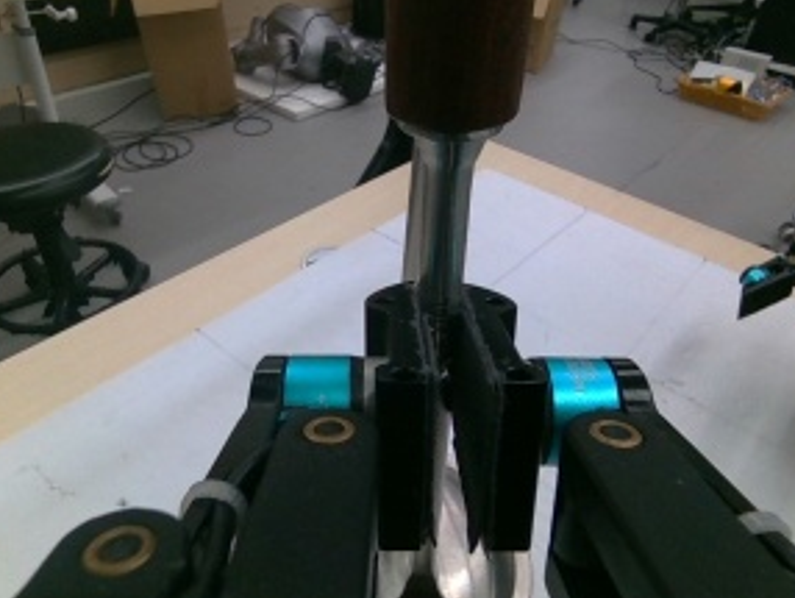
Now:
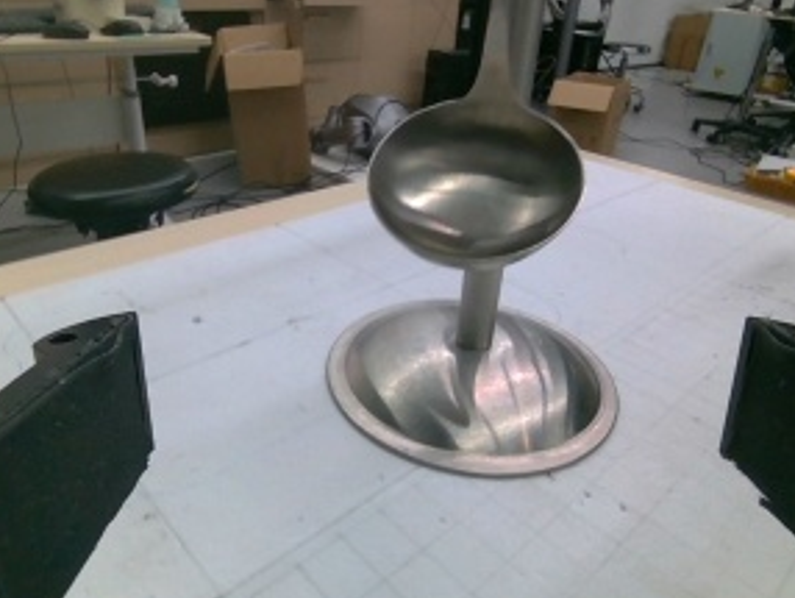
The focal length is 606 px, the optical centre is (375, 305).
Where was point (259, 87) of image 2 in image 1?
[172, 12]
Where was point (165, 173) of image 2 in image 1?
[78, 153]
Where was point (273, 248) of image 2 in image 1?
[195, 374]
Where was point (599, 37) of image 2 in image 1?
out of view
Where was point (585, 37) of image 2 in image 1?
out of view
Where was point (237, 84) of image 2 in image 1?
[146, 9]
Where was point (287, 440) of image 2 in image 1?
out of view
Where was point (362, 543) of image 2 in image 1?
out of view
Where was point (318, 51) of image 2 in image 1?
out of view
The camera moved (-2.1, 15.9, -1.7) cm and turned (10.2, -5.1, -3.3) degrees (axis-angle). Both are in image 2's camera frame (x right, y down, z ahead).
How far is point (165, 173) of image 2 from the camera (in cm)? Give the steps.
Match in image 1: (78, 153)
Lens distortion: small
Corrected for the turn = (78, 153) rotated by (-10.2, 5.1, 3.3) degrees = (155, 253)
Parallax in y = 253 − 173 = 80 px
Pixels from centre = 253 − 305 = -52 px
Depth = (focal length × move down − pixels from centre × move ahead) / parallax = (606 × 15.9 − (-52) × (-1.7)) / 80 = (9635.4 − 88.4) / 80 = 9547 / 80 = 119.3 cm
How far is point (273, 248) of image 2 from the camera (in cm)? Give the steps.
Match in image 1: (195, 374)
Lens distortion: small
Corrected for the turn = (195, 374) rotated by (-10.2, 5.1, 3.3) degrees = (240, 475)
Parallax in y = 475 − 248 = 227 px
Pixels from centre = 475 − 305 = 170 px
Depth = (focal length × move down − pixels from centre × move ahead) / parallax = (606 × 15.9 − 170 × (-1.7)) / 227 = (9635.4 − (-289)) / 227 = 9924.4 / 227 = 43.7 cm
